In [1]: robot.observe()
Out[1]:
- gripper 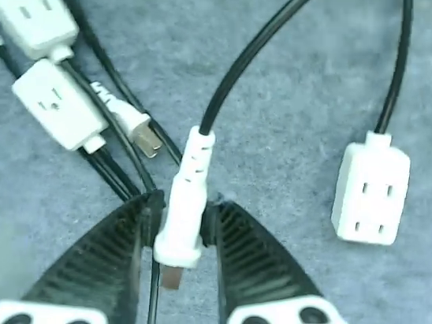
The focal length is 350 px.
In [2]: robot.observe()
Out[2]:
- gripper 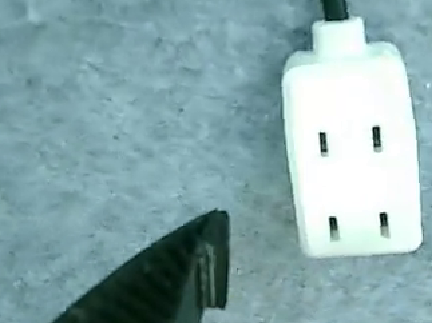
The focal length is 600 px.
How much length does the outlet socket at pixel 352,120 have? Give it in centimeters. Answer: 5.7
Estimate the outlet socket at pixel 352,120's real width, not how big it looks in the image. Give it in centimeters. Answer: 3.0
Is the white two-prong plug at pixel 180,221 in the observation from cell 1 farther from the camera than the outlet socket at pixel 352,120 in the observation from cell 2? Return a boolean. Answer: false
